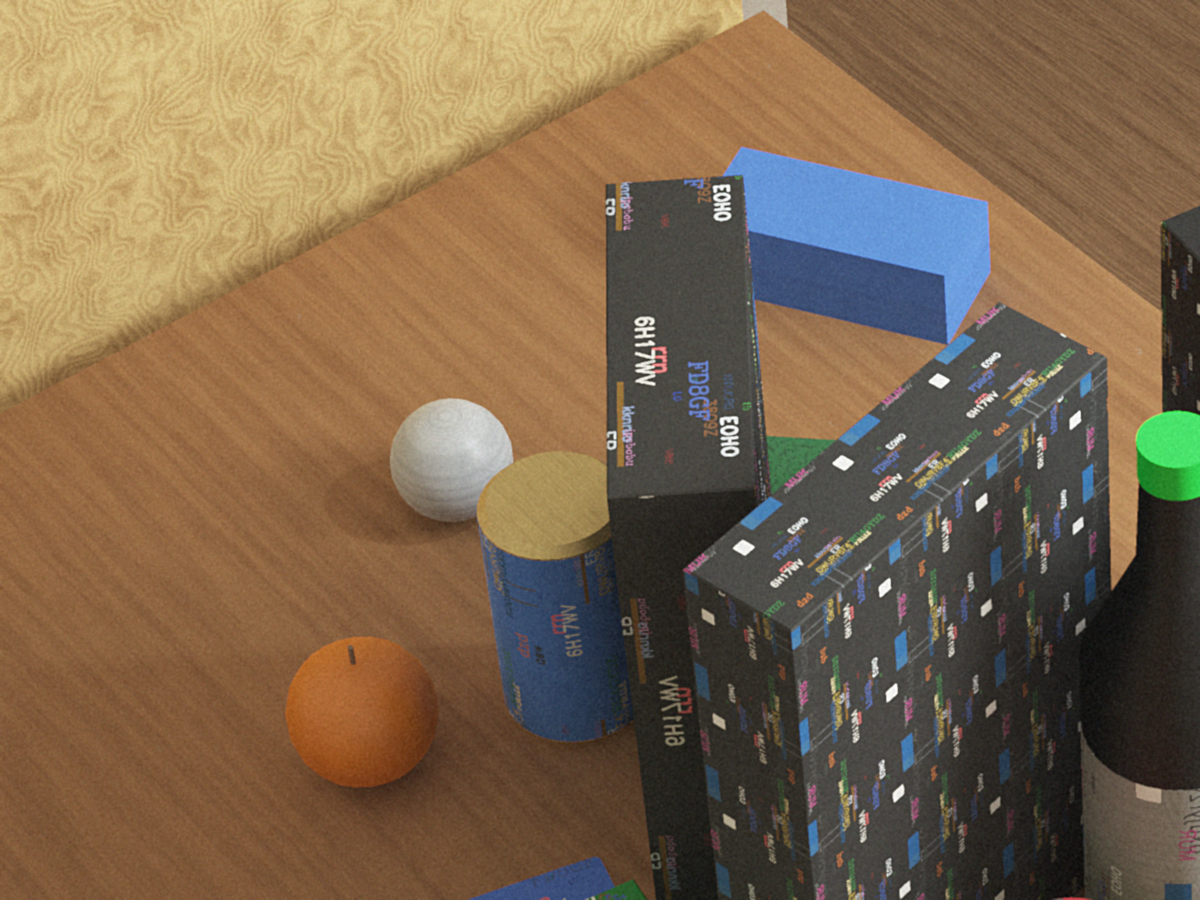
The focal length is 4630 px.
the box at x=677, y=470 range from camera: 1.77m
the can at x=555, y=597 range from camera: 1.97m
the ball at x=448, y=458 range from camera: 2.11m
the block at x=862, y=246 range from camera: 2.19m
